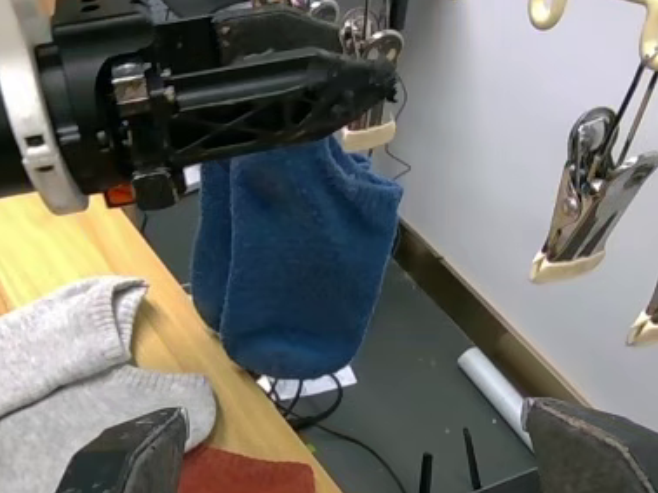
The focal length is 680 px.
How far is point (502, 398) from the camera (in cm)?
119.2
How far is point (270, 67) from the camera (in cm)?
20.6
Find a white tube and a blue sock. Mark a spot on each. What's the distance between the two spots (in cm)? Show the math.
White tube: at (476, 364), depth ≈ 123.6 cm
Blue sock: at (312, 211), depth ≈ 32.1 cm
Difference across the image ≈ 32.6 cm
Depth difference = 123.6 − 32.1 = 91.5 cm
Distance = √(difference across the image² + depth difference²) = √(32.6² + 91.5²) = 97.1 cm
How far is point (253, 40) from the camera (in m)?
0.241
